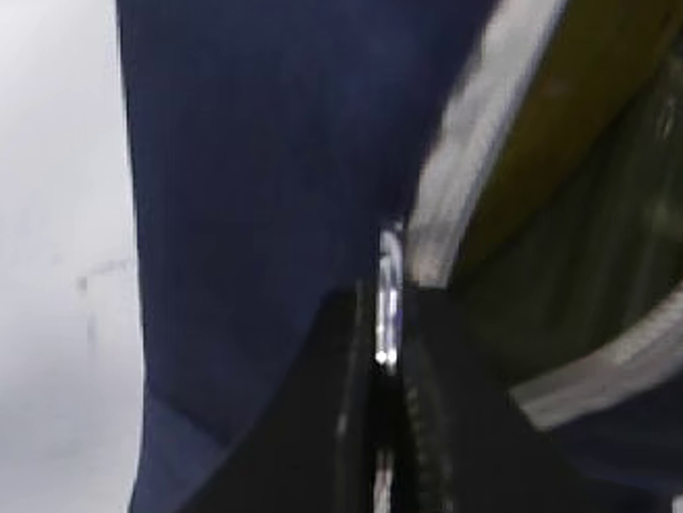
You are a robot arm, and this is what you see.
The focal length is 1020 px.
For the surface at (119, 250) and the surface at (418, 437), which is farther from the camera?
surface at (119, 250)

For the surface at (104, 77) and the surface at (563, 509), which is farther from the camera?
surface at (104, 77)

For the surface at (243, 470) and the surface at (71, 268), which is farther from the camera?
surface at (71, 268)

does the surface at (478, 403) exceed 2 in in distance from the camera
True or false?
true

